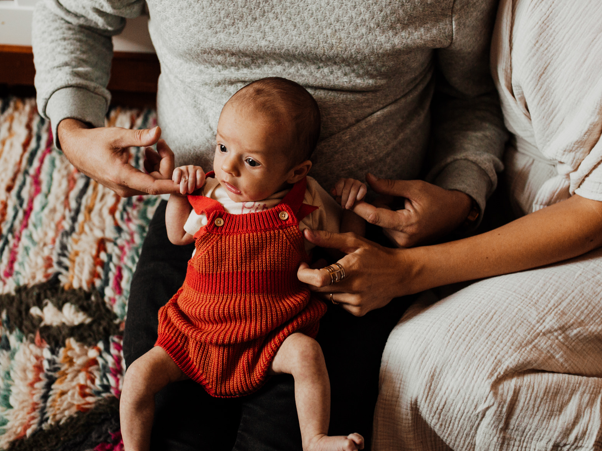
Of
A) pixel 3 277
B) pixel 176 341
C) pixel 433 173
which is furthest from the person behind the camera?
pixel 3 277

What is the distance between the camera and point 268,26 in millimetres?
902

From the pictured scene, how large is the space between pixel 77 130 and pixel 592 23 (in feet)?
2.42

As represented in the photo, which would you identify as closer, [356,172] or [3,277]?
[356,172]

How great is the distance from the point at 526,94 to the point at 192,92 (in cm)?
49

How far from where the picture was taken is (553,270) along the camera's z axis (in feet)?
2.98

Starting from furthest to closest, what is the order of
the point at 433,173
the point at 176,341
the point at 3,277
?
the point at 3,277, the point at 433,173, the point at 176,341

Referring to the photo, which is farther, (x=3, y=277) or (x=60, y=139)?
(x=3, y=277)

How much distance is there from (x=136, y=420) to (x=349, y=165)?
1.56 ft

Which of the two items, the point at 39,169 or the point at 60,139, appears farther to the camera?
the point at 39,169

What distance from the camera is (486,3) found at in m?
0.92

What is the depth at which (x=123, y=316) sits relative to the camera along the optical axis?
4.10ft

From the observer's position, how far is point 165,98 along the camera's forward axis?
106 cm

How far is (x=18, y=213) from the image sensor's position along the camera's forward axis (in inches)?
54.4

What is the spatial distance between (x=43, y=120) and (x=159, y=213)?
0.62 meters

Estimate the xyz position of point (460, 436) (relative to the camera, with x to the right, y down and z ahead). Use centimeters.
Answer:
(21, 28, 86)

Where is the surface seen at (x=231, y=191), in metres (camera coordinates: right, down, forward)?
(-0.10, -0.05, 0.89)

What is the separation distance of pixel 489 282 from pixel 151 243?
0.53 metres

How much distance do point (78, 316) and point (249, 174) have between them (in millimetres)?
577

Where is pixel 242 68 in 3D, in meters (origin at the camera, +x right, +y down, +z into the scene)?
(-0.09, -0.23, 0.95)

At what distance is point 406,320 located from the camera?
0.94 m

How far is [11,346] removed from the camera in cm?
119

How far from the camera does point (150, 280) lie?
100 cm
